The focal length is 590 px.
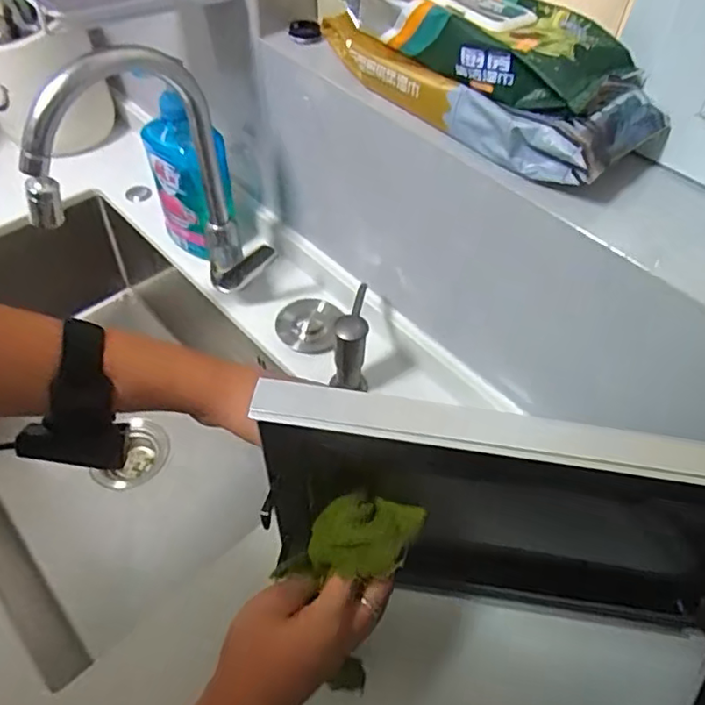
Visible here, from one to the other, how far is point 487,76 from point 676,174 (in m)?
0.185

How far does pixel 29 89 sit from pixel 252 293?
1.524 ft

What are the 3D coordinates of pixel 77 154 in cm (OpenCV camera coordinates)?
(-43.7, -32.1, 95.8)

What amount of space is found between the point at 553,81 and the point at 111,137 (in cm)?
81.1

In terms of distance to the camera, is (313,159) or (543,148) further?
(313,159)

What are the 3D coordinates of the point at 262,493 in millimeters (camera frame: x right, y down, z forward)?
(-129, 204, 905)

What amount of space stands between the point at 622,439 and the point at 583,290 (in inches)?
7.72

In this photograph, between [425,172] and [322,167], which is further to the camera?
[322,167]

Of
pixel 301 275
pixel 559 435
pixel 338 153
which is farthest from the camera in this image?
pixel 301 275

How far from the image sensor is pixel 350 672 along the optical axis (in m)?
0.474

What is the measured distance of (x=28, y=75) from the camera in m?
0.859

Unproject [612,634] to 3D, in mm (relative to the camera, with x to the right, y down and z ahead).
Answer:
(239, 255, 549)

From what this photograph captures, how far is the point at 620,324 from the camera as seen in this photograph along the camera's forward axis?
48.8 centimetres

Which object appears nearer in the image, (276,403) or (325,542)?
(276,403)

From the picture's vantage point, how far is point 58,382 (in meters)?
0.400

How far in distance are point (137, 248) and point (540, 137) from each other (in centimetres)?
77.6

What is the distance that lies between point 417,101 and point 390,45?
6.8cm

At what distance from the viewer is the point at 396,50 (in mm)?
533

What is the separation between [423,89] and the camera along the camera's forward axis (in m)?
0.506

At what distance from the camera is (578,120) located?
445 millimetres

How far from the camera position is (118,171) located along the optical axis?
3.125 ft

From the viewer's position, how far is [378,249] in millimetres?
751

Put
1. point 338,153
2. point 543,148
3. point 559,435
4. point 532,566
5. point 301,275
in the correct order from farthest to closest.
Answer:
point 301,275, point 338,153, point 532,566, point 543,148, point 559,435
